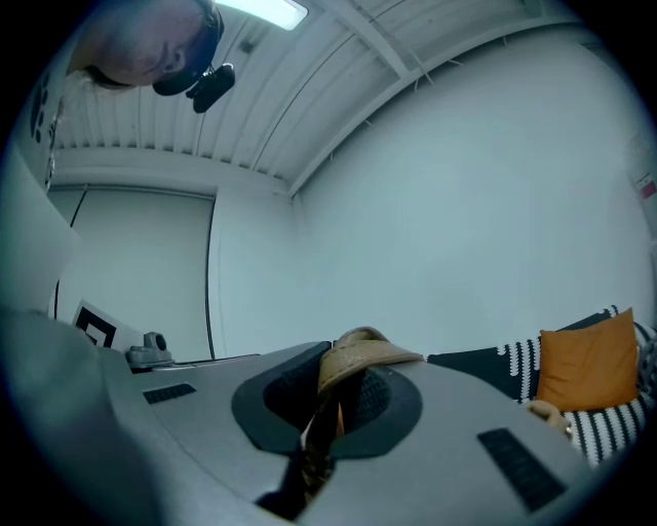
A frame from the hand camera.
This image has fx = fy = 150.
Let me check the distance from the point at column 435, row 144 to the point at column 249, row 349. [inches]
Approx. 93.4 inches.
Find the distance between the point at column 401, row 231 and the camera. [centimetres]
Approx. 110.7 centimetres.
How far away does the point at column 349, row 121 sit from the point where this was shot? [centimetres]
Approx. 124.3 centimetres.
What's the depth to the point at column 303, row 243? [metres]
Approx. 1.983 metres.
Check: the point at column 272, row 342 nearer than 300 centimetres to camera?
Yes.
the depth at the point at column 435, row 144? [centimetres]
Approx. 87.1 centimetres.
